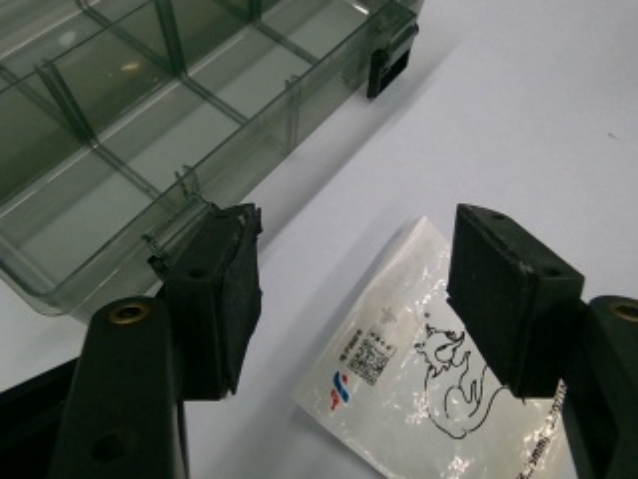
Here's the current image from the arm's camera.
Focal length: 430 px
Prompt: Say how far the point at (134, 194) is from the bag located at (423, 368). Give it in cm.
Response: 12.2 cm

Prompt: Does the point at (18, 40) lie farther from the camera than the bag located at (423, 368)? Yes or no?
Response: yes

Prompt: Could you check which is nearer to the camera, the point at (134, 194) or the point at (312, 402)?
Response: the point at (312, 402)

Prompt: Tell me the distance from the viewpoint to the point at (629, 116). Give it in cm.
Response: 20.8 cm

